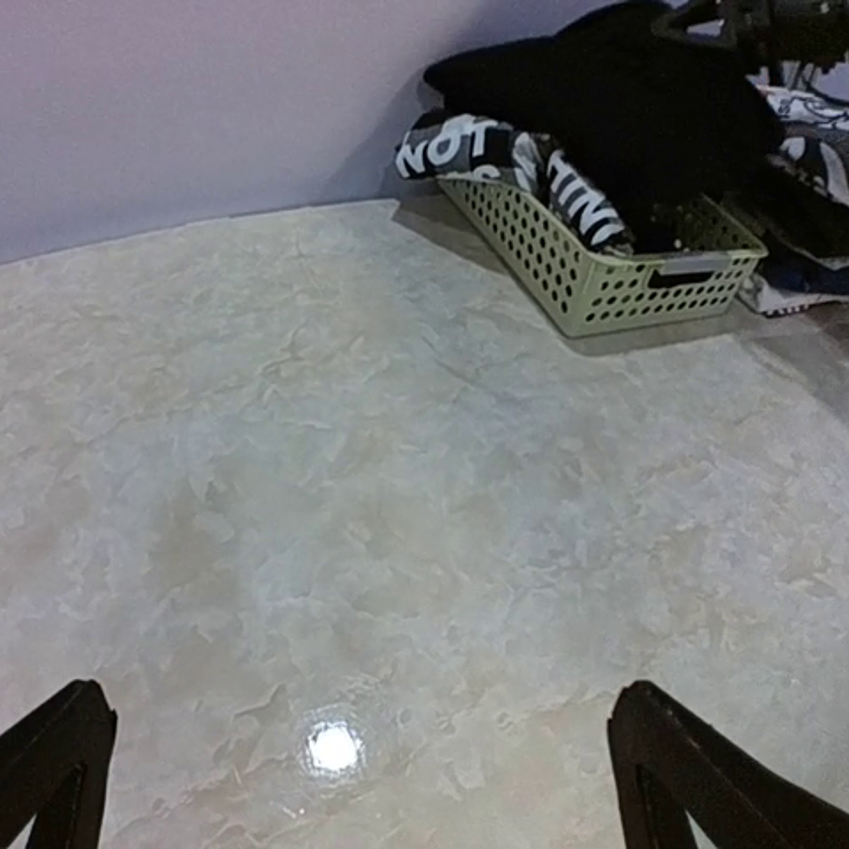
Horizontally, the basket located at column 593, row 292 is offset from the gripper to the right.
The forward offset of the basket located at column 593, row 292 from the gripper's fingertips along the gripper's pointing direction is 0.35 m.
